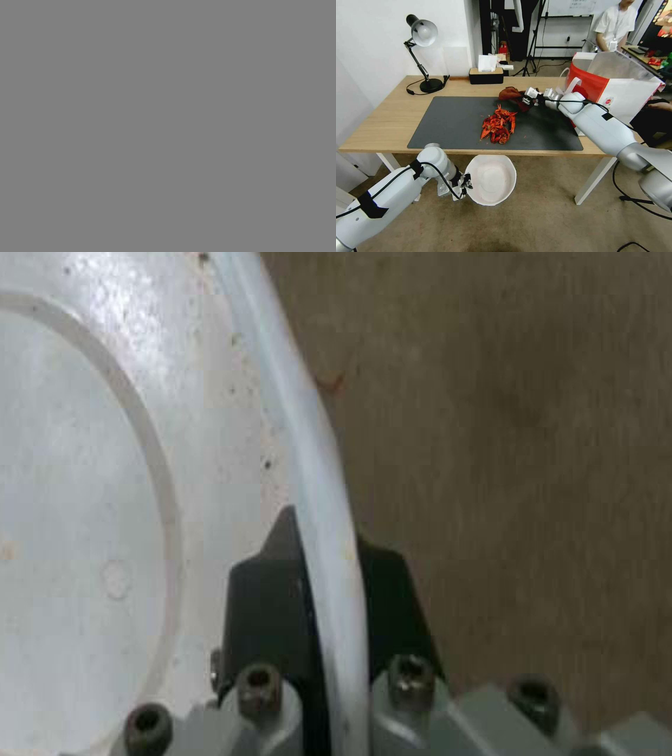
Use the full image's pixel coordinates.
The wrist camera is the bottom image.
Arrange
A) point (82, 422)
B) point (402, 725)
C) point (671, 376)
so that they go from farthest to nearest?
point (671, 376), point (82, 422), point (402, 725)

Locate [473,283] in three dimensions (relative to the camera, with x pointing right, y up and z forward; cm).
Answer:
(15.0, 18.3, 65.9)

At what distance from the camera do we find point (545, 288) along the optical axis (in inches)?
25.29

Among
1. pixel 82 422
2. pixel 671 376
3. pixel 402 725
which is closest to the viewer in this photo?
pixel 402 725

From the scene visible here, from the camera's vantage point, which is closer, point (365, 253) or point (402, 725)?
point (402, 725)

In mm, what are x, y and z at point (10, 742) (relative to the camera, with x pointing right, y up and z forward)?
(-117, -64, 192)

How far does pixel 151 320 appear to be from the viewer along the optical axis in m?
0.163

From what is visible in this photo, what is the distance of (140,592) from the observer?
18.1cm

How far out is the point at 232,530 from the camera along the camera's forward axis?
6.81 inches

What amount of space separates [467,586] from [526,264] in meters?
0.297

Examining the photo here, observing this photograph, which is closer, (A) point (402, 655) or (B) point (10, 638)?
(A) point (402, 655)

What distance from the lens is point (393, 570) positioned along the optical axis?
11.8cm

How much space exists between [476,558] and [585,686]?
6.89 inches

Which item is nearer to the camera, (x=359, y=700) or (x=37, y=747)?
(x=359, y=700)

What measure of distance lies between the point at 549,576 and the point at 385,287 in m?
0.323

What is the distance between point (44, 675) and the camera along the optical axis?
18.7 cm

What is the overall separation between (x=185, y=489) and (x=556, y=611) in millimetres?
645

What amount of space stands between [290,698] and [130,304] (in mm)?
110

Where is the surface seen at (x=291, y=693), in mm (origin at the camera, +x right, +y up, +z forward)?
(-8, -24, 95)

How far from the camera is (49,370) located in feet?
0.550

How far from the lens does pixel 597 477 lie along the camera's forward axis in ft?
2.222

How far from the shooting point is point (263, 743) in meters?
0.090

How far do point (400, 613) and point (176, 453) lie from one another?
90 millimetres
